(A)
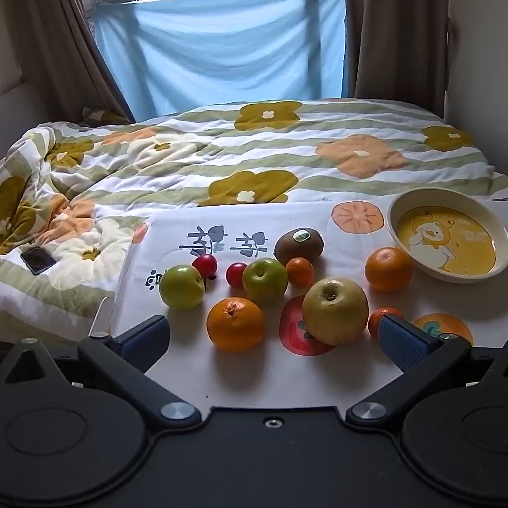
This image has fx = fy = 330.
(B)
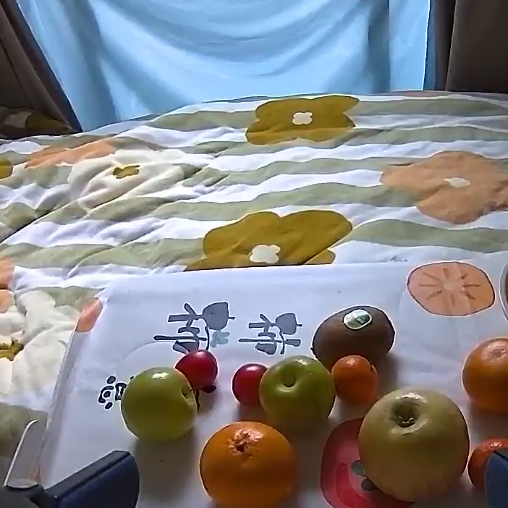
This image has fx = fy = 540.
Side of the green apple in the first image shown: right.
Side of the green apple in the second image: right.
